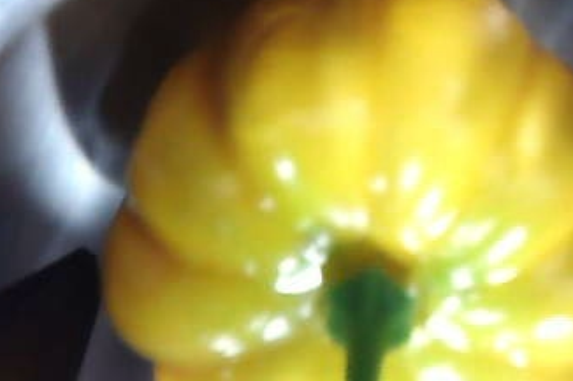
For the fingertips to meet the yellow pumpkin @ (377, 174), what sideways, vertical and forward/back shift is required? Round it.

Shift 0 centimetres left, 3 centimetres up and 2 centimetres back.

